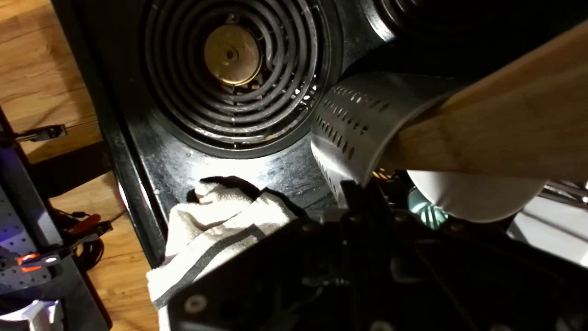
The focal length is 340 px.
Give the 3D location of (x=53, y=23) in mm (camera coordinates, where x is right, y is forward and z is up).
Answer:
(-894, 1240, 526)

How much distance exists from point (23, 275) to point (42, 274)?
0.04 m

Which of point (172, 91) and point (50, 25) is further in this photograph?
point (50, 25)

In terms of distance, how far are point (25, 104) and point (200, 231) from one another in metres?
1.38

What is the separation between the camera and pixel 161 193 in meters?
0.42

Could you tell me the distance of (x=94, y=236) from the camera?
65.2 cm

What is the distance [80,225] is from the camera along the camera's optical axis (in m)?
0.70

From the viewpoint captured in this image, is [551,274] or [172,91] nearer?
[551,274]

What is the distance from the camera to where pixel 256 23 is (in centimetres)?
34.6

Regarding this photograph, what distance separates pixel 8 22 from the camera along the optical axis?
1244 millimetres

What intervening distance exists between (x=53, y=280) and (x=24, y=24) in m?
1.11

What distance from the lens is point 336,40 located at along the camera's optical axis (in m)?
0.35

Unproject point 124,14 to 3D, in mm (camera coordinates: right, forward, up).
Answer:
(-183, 361, 162)

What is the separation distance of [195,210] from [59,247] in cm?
38.8

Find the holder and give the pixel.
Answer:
[351,124]

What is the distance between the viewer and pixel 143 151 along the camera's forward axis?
1.327ft

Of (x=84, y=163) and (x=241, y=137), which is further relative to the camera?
(x=84, y=163)

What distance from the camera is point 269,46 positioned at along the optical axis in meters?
0.35
